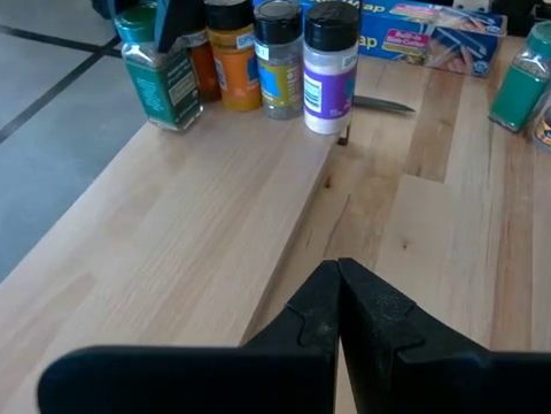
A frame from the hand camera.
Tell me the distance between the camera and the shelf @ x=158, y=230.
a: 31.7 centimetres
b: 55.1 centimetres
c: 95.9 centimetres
a
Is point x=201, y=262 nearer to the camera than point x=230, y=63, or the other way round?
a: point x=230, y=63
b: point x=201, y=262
b
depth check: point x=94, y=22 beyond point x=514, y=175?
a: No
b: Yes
b
